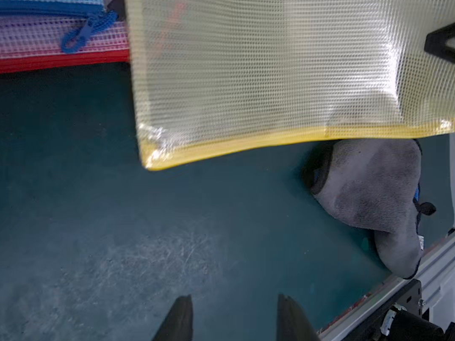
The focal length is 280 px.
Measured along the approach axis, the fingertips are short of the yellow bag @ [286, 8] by 17.3 centimetres.
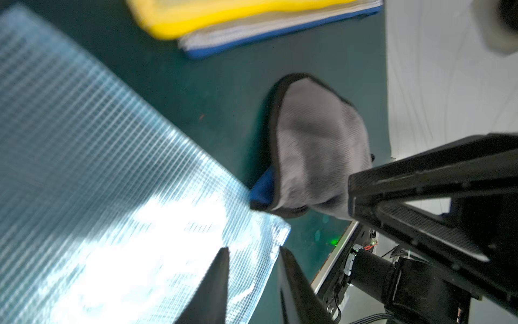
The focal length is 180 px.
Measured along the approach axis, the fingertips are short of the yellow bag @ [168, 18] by 6.2 centimetres.
